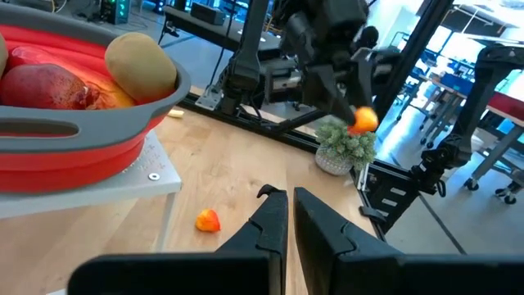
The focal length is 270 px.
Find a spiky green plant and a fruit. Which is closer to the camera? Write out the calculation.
Spiky green plant: pixel (348, 147), depth ≈ 58.4 cm
Fruit: pixel (141, 66), depth ≈ 20.9 cm
Depths: 20.9 < 58.4
Closer: fruit
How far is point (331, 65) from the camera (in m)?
0.319
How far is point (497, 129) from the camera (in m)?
3.468
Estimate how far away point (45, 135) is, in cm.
12.0
